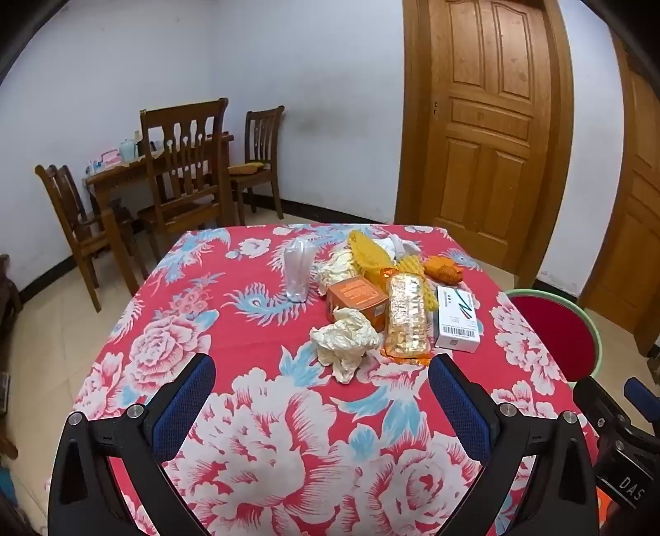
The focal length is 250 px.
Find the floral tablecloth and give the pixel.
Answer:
(256, 330)

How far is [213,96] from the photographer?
1.897 m

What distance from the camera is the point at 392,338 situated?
0.243m

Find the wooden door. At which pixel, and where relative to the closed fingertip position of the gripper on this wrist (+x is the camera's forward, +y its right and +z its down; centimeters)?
[483, 123], offset (94.6, 94.7, -97.7)

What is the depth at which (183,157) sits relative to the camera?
88.7 centimetres

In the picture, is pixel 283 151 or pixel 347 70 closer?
pixel 347 70

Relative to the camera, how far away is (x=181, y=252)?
420mm

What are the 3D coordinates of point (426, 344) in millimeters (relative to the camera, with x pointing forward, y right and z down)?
(236, 103, 62)

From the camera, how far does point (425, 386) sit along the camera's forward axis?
211 millimetres

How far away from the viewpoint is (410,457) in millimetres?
156

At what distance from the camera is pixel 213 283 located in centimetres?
34.4

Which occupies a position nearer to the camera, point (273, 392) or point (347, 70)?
point (273, 392)

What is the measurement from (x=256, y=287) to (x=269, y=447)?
0.709ft

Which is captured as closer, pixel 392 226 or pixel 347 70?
pixel 392 226

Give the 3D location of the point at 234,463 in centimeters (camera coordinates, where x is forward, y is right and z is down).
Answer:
(15.1, -6.8, 13.9)

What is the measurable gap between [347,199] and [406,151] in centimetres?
56.4

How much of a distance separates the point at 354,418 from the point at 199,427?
13.3cm

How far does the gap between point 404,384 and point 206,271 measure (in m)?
0.320

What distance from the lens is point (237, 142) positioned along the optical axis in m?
1.981
